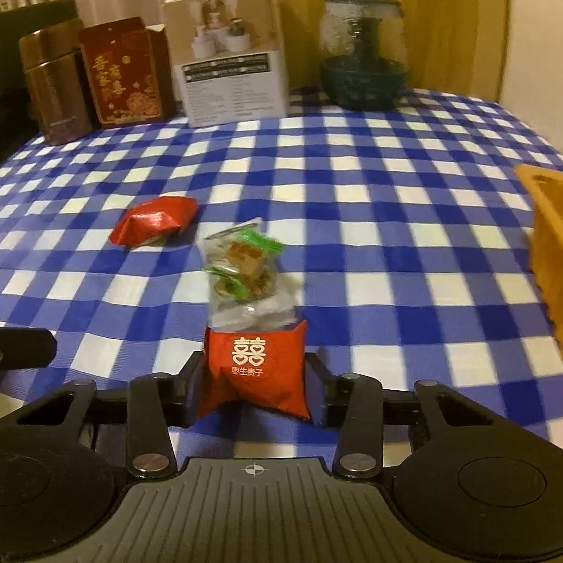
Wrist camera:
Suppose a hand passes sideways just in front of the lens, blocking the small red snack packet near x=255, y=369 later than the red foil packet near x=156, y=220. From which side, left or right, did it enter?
left
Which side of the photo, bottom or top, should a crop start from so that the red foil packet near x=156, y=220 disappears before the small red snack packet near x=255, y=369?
top
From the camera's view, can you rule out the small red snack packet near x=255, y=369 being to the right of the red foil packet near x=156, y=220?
no
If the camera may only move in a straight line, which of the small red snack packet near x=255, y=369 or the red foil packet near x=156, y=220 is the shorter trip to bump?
the small red snack packet
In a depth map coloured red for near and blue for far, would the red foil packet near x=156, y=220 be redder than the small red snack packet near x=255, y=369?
no
